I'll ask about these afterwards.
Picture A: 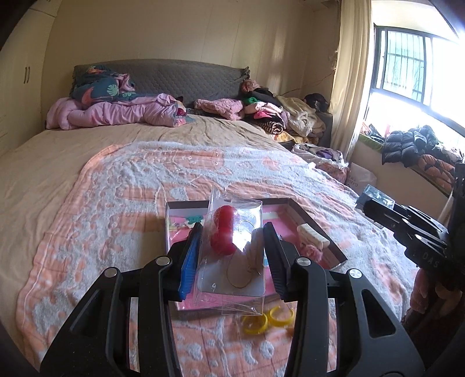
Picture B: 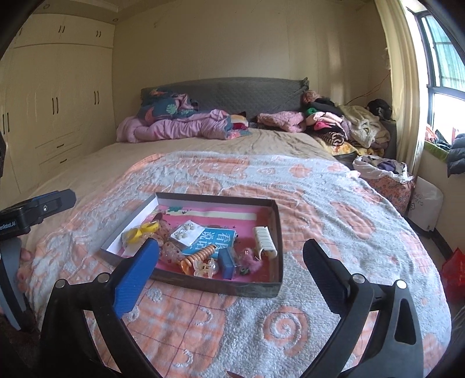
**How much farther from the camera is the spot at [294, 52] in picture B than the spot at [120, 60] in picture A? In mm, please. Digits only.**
260

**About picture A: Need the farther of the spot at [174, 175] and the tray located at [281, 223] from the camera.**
spot at [174, 175]

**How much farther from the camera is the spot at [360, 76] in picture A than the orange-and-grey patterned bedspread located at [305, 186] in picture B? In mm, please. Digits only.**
666

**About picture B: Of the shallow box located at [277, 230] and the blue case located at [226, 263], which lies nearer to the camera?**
blue case

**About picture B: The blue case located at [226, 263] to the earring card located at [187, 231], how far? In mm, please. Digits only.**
108

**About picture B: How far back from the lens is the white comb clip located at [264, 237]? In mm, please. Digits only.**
282

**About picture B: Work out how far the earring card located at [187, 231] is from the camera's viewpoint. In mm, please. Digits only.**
315

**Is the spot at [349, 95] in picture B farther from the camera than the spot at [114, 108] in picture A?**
yes

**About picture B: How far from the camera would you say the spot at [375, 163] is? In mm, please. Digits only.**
1076

